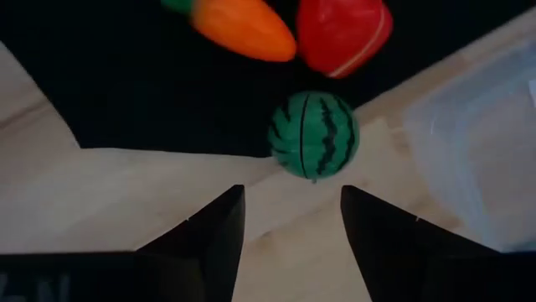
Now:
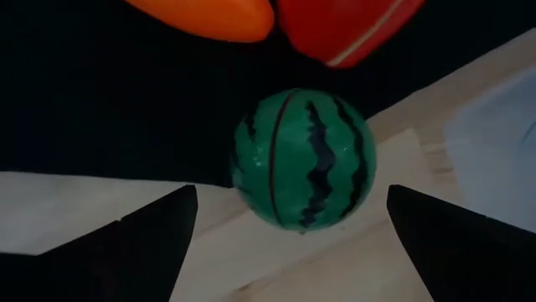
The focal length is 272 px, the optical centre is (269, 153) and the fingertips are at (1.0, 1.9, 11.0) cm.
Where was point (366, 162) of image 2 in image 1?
[354, 134]
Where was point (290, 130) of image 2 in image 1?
[311, 114]
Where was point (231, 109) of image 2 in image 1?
[267, 104]
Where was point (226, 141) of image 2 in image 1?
[264, 125]
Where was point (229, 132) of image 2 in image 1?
[264, 119]
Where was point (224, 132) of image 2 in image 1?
[261, 120]
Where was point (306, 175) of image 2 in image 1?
[321, 140]
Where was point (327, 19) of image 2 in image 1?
[329, 50]
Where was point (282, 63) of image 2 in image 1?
[298, 73]
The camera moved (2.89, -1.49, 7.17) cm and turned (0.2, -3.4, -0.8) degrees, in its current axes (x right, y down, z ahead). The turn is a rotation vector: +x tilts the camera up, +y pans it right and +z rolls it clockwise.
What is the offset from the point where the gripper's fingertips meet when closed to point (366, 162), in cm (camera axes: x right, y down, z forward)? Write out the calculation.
Match in image 1: (354, 134)
Lens distortion: small
Without the rotation = (354, 134) rotated by (-0.2, 3.4, 0.8) degrees = (372, 136)
Shift in y = 136 - 162 = -26 px
Pixels from centre = 136 - 153 = -17 px
Depth = (focal length · move down - pixels from centre · move ahead) / shift = (272 · (-1.49) - (-17) · 7.17) / (-26) = (-405.28 - (-121.89)) / (-26) = -283.39 / (-26) = 10.9 cm
Right of the camera = (x - centre x) · depth / focal length = (366 - 269) · 10.9 / 272 = 3.9 cm
Down from the camera = (y - centre y) · depth / focal length = (162 - 153) · 10.9 / 272 = 0.4 cm
Offset = (right, down, depth) - fingertips = (3.9, 0.4, 10.9) - (1.0, 1.9, 11.0) = (2.9, -1.5, -0.1) cm
If I closed now, would that point be between the fingertips? maybe
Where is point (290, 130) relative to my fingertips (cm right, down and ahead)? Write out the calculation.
Match in image 1: (311, 114)
Lens distortion: small
Without the rotation = (311, 114) rotated by (-0.2, 3.4, 0.8) degrees = (328, 115)
Shift in x = 328 - 290 = 38 px
Pixels from centre = 328 - 269 = 59 px
Depth = (focal length · move right - pixels from centre · move ahead) / shift = (272 · 2.89 - 59 · 7.17) / 38 = (786.08 - 423.03) / 38 = 363.05 / 38 = 9.6 cm
Right of the camera = (x - centre x) · depth / focal length = (290 - 269) · 9.6 / 272 = 0.7 cm
Down from the camera = (y - centre y) · depth / focal length = (130 - 153) · 9.6 / 272 = -0.8 cm
Offset = (right, down, depth) - fingertips = (0.7, -0.8, 9.6) - (1.0, 1.9, 11.0) = (-0.3, -2.7, -1.4) cm
If I closed now, would that point be between the fingertips? no
